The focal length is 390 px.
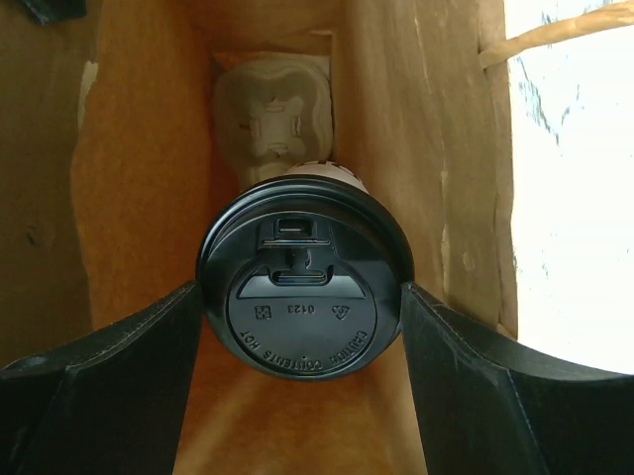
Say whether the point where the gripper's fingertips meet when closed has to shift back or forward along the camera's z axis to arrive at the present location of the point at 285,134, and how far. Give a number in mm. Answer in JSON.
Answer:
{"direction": "forward", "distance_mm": 165}

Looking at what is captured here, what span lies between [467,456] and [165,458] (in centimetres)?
8.0

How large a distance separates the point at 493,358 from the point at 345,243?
0.069 m

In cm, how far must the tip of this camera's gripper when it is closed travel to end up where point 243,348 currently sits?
3.3

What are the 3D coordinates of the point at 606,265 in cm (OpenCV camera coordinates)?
(21.9, 1.8, 29.3)

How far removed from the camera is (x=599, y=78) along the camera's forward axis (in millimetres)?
281

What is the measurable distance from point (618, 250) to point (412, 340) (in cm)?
25.4

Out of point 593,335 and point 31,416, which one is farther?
point 593,335

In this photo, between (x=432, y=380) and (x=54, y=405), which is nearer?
(x=54, y=405)

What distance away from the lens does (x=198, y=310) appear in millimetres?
135

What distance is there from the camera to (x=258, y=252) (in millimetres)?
138

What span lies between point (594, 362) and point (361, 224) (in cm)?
28.4

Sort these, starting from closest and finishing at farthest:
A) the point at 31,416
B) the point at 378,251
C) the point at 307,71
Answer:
the point at 31,416, the point at 378,251, the point at 307,71

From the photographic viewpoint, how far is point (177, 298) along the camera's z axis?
0.122 metres

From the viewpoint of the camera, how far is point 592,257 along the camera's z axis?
29.7 centimetres

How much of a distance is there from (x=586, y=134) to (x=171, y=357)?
32.2cm

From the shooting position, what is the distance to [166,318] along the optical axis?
0.356ft

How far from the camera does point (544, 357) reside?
0.076 metres

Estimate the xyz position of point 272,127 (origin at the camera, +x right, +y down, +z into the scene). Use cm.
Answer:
(-3.8, -9.3, 31.3)

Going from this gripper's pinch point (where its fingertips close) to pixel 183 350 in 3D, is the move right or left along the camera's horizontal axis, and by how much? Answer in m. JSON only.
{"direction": "left", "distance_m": 0.036}

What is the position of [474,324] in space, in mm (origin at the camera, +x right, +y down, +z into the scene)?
(39, 21, 99)

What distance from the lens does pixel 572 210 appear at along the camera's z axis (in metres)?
0.299

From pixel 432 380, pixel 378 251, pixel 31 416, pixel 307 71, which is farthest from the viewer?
pixel 307 71

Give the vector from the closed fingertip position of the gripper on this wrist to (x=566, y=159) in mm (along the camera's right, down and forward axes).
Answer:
(197, -83, 148)

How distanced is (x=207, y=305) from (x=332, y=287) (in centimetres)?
4.7

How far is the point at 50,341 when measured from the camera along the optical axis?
11.9cm
